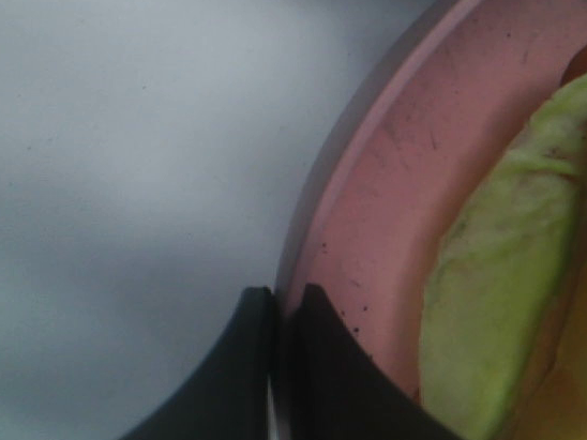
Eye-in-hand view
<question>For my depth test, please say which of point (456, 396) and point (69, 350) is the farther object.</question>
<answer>point (69, 350)</answer>
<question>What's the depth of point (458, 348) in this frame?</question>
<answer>13.6 cm</answer>
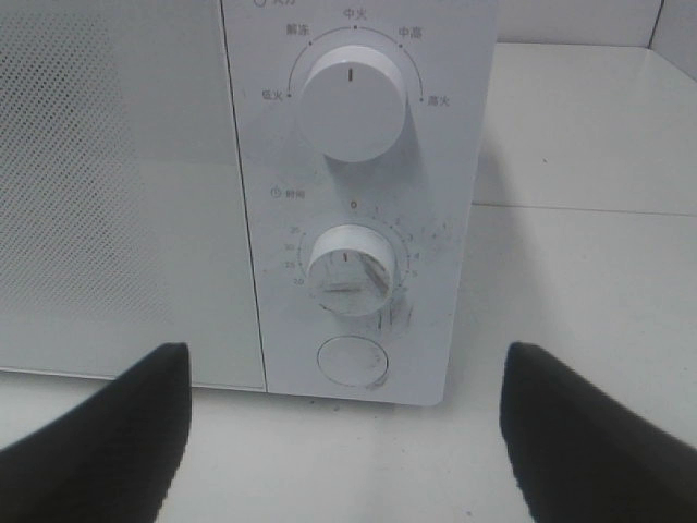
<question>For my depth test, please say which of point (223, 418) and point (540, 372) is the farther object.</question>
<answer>point (223, 418)</answer>
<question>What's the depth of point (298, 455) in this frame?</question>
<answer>28.4 cm</answer>
